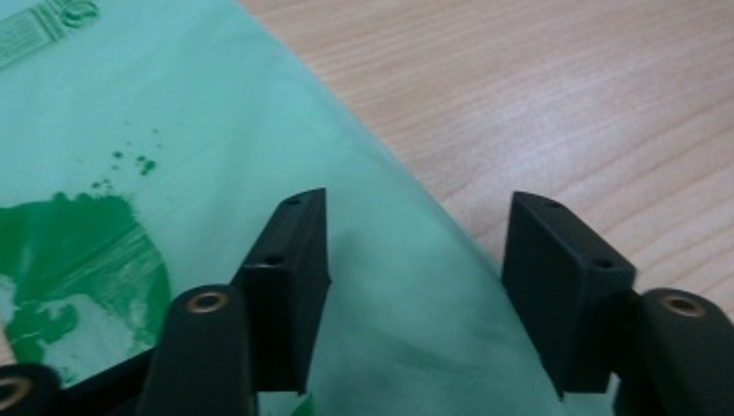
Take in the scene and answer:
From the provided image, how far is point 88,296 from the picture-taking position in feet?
0.36

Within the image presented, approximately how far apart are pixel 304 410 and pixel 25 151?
0.11 m

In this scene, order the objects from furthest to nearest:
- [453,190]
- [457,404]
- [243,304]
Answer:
[453,190] → [457,404] → [243,304]

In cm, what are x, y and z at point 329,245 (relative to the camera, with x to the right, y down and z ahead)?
(-0.9, 1.0, 11.2)

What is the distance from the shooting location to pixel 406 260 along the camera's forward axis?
4.29 inches

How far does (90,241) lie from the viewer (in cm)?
11.7

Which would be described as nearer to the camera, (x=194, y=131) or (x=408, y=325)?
(x=408, y=325)

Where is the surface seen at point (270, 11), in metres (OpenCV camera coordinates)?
(-0.032, -0.065, 0.147)

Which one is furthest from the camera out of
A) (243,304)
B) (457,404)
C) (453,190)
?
(453,190)

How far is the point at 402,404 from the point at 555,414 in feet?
0.11

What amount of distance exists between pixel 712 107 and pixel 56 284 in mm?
185

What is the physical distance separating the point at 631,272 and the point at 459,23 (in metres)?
0.10

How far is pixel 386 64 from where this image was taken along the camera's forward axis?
135 millimetres

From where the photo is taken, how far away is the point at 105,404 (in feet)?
0.21

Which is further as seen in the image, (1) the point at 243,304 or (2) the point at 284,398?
(2) the point at 284,398

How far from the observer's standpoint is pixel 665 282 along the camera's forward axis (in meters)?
0.10

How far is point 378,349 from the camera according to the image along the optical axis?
0.333 feet

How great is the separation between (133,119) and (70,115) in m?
0.02

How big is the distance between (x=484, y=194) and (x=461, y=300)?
0.03 metres

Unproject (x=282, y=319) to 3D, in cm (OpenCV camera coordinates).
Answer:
(-1.4, 1.8, 7.3)

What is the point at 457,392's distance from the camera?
0.10 m

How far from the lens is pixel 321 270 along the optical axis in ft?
0.32

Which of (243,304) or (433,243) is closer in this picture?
(243,304)
